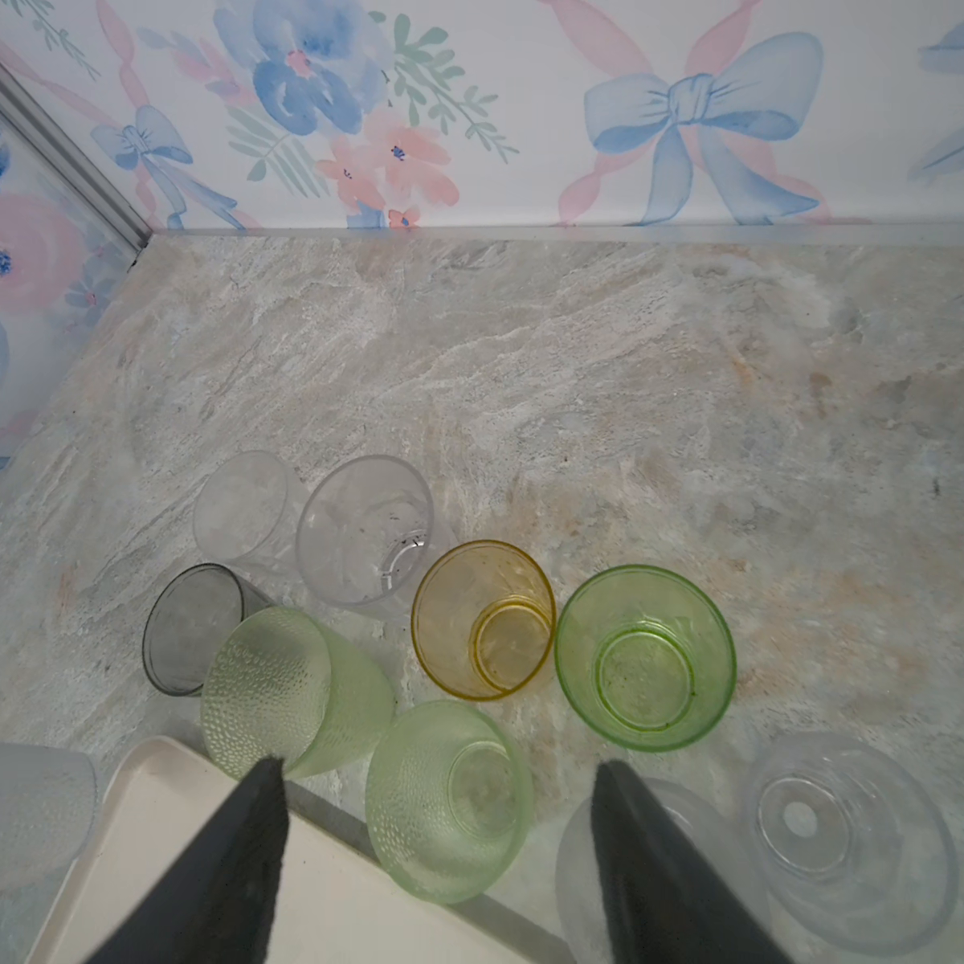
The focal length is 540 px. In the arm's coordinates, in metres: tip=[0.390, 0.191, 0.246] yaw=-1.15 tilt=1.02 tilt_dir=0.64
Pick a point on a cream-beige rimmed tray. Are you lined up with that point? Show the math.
Cream-beige rimmed tray: pixel (344, 912)
Spot straight below the gripper: (582, 799)
Gap right in the image ≈ -0.137 m
Gap up in the image ≈ -0.051 m
Image right, in the arm's axes = (cos(yaw), sin(yaw)) = (cos(-1.15), sin(-1.15)) = (0.408, -0.913)
Image up, in the arm's axes = (-sin(yaw), cos(yaw)) = (0.913, 0.408)
Move = gap right · image right + gap up · image up = -0.137 · (0.408, -0.913) + (-0.051) · (0.913, 0.408) = (-0.102, 0.104) m
New position = tip + move = (0.390, 0.191) + (-0.102, 0.104) = (0.288, 0.295) m
Length of the move = √((-0.102)² + 0.104²) = 0.146 m
Lined up (within 0.02 m)? 0.146 ≥ 0.02, so no
